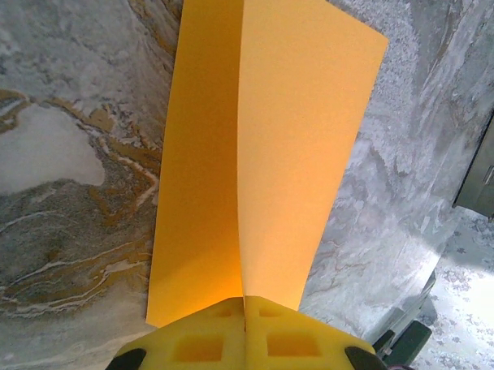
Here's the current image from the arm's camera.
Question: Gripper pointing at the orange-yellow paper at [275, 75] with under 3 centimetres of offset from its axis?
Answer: No.

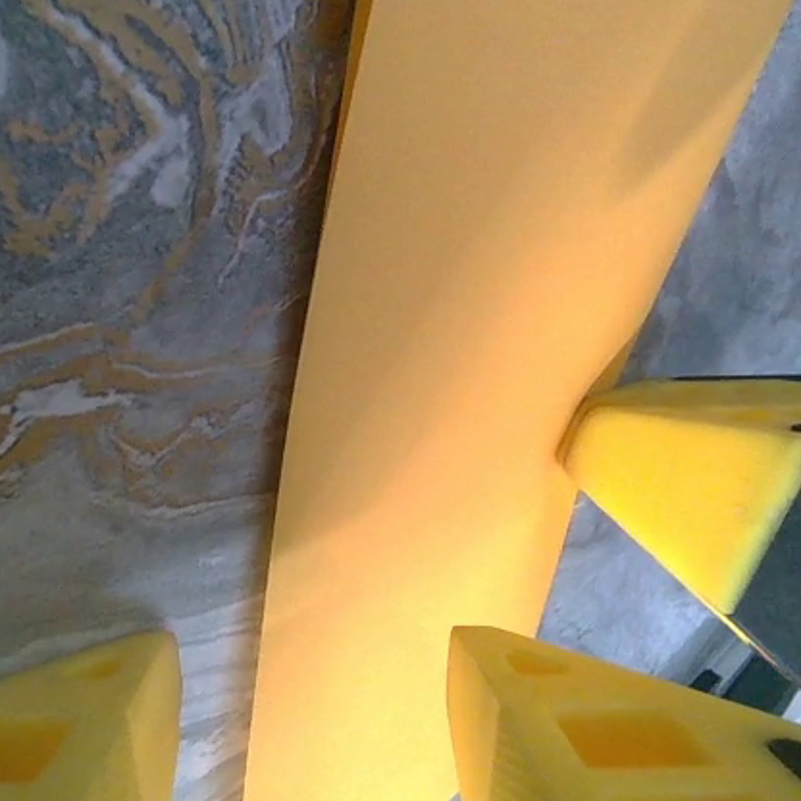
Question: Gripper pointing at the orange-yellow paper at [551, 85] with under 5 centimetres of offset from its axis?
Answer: No.

